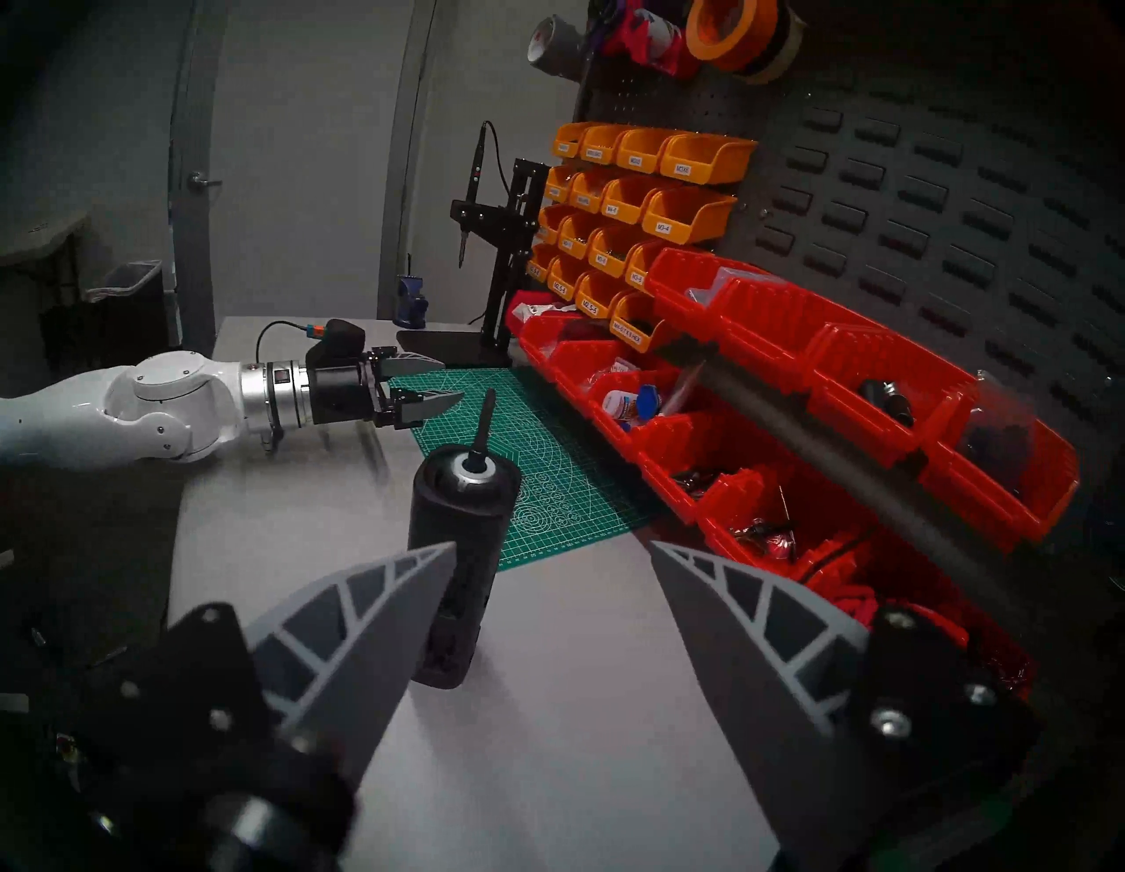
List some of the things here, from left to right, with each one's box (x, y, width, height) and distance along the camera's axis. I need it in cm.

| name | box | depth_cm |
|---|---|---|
| green cutting mat | [392, 368, 272, 202] | 57.6 |
| blue object | [393, 275, 35, 54] | 86.3 |
| black metal stand | [396, 159, 153, 209] | 72.5 |
| orange storage bin | [526, 243, 34, 40] | 81.6 |
| orange storage bin | [536, 203, 40, 42] | 80.5 |
| orange storage bin | [544, 164, 38, 39] | 76.7 |
| orange storage bin | [552, 122, 46, 35] | 71.6 |
| orange storage bin | [558, 211, 48, 49] | 74.8 |
| orange storage bin | [568, 167, 53, 47] | 70.7 |
| orange storage bin | [575, 271, 57, 50] | 71.7 |
| orange storage bin | [578, 124, 55, 41] | 65.6 |
| orange storage bin | [587, 223, 64, 55] | 68.1 |
| orange storage bin | [601, 175, 78, 49] | 64.4 |
| orange storage bin | [616, 128, 63, 46] | 59.9 |
| orange storage bin | [642, 186, 95, 59] | 58.3 |
| red storage bin | [645, 248, 139, 94] | 47.4 |
| orange storage bin | [660, 133, 97, 52] | 53.0 |
| red storage bin | [715, 277, 163, 116] | 42.9 |
| red storage bin | [804, 325, 170, 141] | 33.4 |

